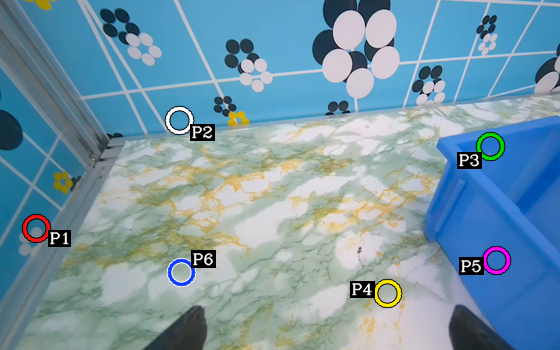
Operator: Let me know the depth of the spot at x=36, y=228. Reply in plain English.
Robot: The spot at x=36, y=228 sits about 39.2 cm away.
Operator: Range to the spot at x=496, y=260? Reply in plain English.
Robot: I'd say 18.2 cm.
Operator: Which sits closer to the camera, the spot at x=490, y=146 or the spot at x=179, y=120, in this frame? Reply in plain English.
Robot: The spot at x=490, y=146 is closer to the camera.
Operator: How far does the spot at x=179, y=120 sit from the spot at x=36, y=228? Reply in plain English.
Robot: That's roughly 22.9 cm.
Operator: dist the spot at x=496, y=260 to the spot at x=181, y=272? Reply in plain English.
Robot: It comes to 30.0 cm.
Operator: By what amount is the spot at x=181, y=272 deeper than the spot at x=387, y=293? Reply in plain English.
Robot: 4.8 cm.
